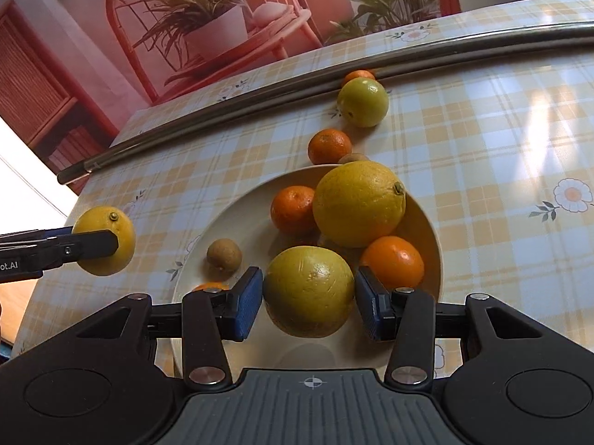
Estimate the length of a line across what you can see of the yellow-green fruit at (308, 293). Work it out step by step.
Physical size ≈ 3.6 cm
Edges: (308, 246), (308, 337)
Apparent size = 337 − 246 = 91 px
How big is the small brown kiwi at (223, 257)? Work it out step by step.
Physical size ≈ 2.5 cm
Edges: (219, 268), (231, 239)
Apparent size = √((231 − 219)² + (268 − 239)²) = 31 px
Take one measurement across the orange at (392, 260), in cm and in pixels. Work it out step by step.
Physical size ≈ 3.6 cm
Edges: (372, 242), (418, 284)
Apparent size = √((418 − 372)² + (284 − 242)²) = 62 px
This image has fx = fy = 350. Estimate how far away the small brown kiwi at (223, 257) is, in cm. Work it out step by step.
Distance = focal length × physical size / apparent size = 350 × 2.5 / 31 = 28.2 cm
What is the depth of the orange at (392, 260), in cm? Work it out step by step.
Distance = focal length × physical size / apparent size = 350 × 3.6 / 62 = 20.3 cm
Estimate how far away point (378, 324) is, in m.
0.093
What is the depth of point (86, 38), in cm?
55.0
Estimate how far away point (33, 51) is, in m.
0.497
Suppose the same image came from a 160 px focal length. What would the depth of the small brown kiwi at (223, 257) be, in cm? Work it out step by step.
Distance = focal length × physical size / apparent size = 160 × 2.5 / 31 = 12.9 cm
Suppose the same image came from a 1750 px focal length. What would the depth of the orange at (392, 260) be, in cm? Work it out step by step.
Distance = focal length × physical size / apparent size = 1750 × 3.6 / 62 = 101.6 cm
